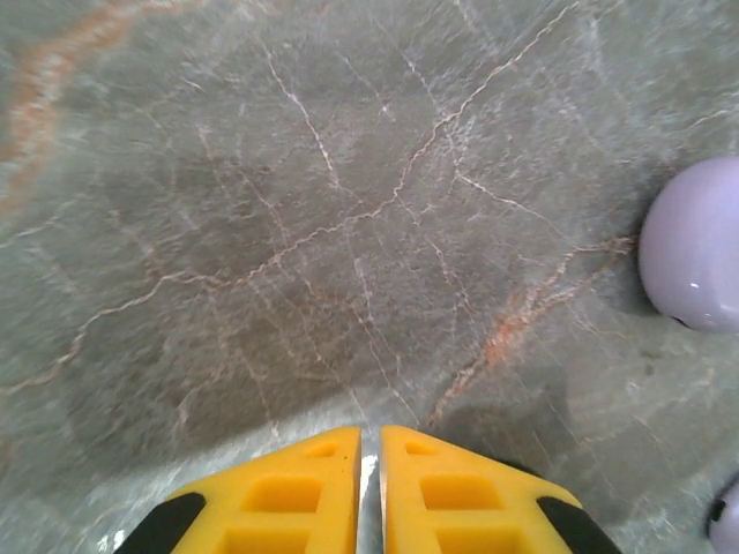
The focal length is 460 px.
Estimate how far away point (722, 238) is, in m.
0.12
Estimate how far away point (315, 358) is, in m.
0.10
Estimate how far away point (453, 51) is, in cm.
10.4
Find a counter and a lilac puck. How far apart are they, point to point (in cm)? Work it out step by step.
Counter: at (289, 231), depth ≈ 9.8 cm
Lilac puck: at (693, 248), depth ≈ 11.5 cm
Difference across the image ≈ 10.0 cm
Depth difference = 11.5 − 9.8 = 1.7 cm
Straight-line distance = √(difference across the image² + depth difference²) = √(10.0² + 1.7²) = 10.1 cm
